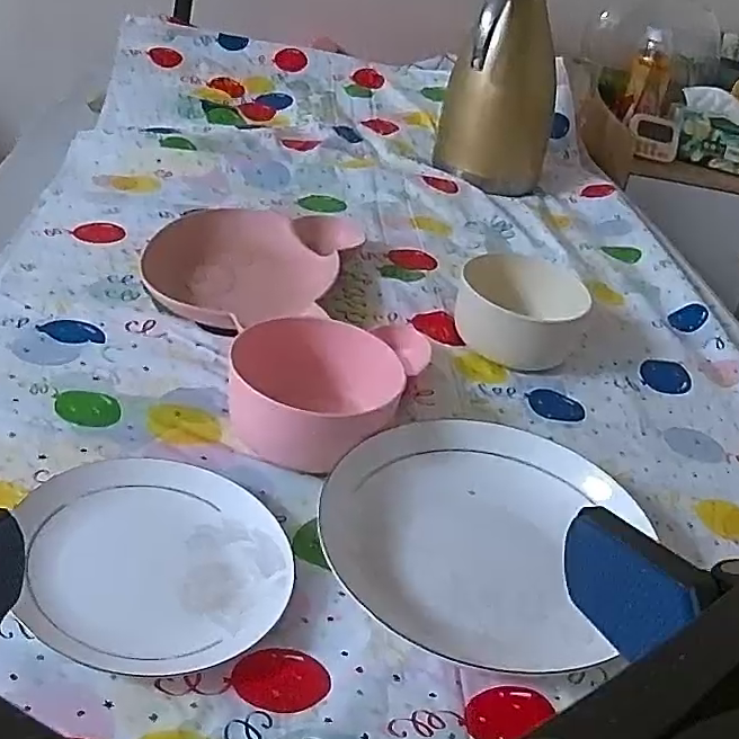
Query: To move the gold jug away from the middle of the image, do I slide it left or right?
Result: right
Query: Turned upside down by a half turn, would the image show the wide pink dish near (221, 267) in its left half?
Result: no
